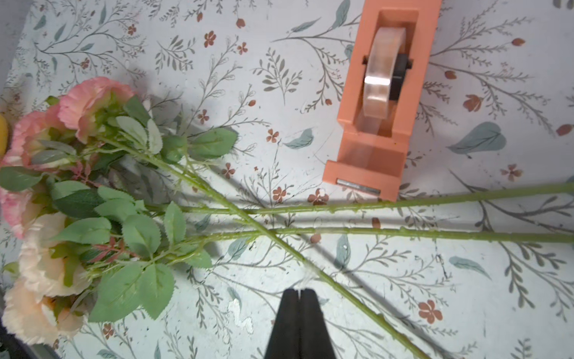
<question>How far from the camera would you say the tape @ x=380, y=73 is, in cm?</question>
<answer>About 13.4 cm.</answer>
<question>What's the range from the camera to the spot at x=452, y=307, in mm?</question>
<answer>About 173 mm.</answer>
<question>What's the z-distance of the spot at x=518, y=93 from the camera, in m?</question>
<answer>About 0.160 m.</answer>
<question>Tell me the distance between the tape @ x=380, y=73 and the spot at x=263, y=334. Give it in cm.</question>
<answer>About 21.2 cm.</answer>
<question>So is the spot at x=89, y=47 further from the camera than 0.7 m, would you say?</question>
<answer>No.</answer>
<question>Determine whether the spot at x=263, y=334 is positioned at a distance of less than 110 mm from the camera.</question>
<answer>No.</answer>
